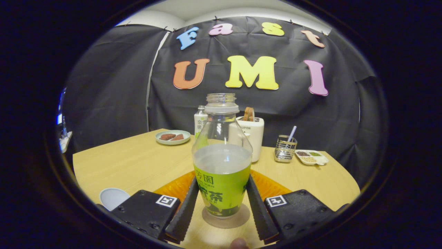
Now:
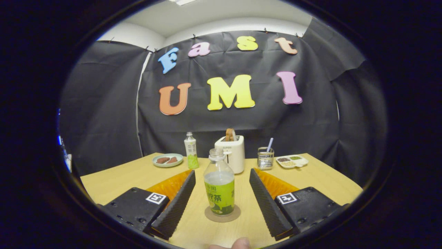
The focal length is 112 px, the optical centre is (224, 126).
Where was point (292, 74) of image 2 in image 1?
[320, 65]
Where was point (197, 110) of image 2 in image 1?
[213, 86]
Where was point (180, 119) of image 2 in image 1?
[194, 94]
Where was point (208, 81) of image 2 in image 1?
[229, 58]
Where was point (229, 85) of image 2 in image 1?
[251, 65]
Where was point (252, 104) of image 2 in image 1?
[276, 87]
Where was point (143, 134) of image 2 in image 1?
[153, 109]
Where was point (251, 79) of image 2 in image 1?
[276, 61]
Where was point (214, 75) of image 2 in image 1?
[235, 53]
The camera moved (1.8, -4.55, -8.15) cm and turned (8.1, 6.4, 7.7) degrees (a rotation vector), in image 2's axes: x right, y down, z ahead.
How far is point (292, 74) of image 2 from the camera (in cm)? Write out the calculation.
Match in image 1: (320, 65)
Lens distortion: too large to triangulate
Depth by eye ≈ 59.3 cm
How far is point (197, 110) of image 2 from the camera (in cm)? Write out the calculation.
Match in image 1: (213, 86)
Lens distortion: too large to triangulate
Depth by eye ≈ 75.2 cm
